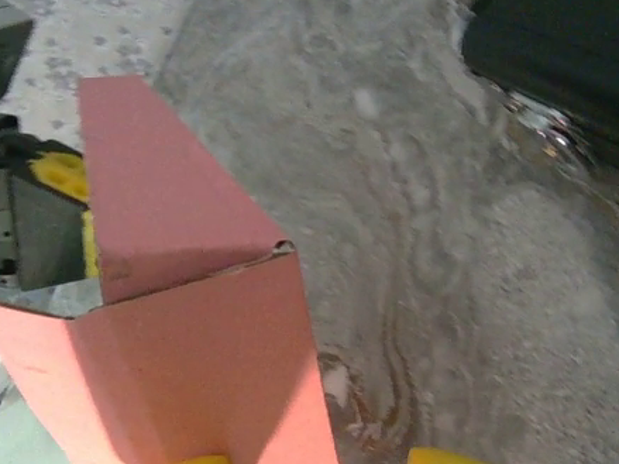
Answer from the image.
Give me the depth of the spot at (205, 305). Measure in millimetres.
Looks like 79 mm.

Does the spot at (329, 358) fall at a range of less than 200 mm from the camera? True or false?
false

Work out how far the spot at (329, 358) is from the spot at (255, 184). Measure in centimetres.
Approximately 17.6 cm.

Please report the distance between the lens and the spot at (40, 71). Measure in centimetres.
About 67.3 cm.

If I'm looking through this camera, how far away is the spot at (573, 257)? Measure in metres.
Close to 0.211 m.

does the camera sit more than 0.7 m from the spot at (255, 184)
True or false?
false

